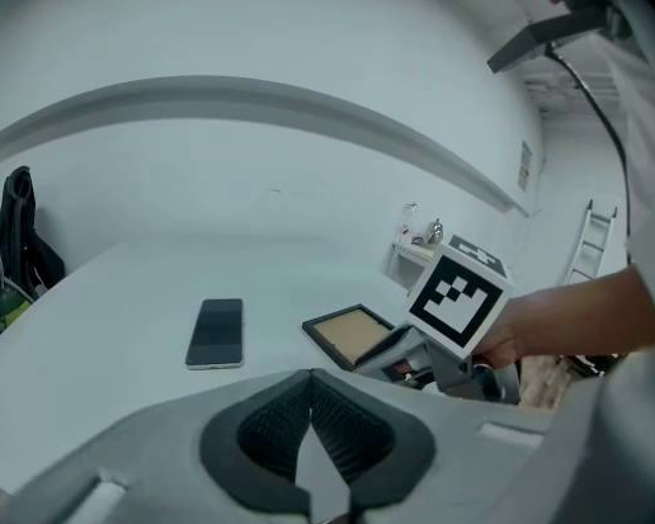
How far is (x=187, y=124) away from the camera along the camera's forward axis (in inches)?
26.98

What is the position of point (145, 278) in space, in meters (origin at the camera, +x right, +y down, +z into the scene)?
(-0.428, 0.030, 0.339)

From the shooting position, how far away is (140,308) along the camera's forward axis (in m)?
0.247

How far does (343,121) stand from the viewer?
95.5 centimetres

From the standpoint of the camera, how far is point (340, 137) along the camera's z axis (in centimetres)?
98.4

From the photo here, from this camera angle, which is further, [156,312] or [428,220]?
[428,220]

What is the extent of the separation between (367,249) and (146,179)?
52.83 inches

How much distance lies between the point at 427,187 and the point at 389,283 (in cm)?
108.6

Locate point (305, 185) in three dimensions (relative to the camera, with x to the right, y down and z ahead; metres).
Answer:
(-0.116, -0.415, 1.006)

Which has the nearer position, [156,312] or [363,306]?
[156,312]

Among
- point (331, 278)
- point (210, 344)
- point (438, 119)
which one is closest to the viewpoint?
point (210, 344)

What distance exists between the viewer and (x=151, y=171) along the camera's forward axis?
2.244 feet

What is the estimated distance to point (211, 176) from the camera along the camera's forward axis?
0.815 metres

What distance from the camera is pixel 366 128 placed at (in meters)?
1.013

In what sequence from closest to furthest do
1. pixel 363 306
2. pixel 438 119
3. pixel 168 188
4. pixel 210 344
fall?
pixel 210 344 → pixel 363 306 → pixel 168 188 → pixel 438 119

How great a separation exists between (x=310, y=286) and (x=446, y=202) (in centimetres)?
149.3

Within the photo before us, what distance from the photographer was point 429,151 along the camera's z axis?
3.992ft

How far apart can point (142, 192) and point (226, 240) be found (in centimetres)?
56.2

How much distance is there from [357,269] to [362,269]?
2.1 cm

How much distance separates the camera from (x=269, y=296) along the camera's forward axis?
15.46 inches

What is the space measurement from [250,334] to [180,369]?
0.116 metres

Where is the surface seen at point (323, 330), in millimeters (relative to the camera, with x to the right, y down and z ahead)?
(-7, 118, 315)
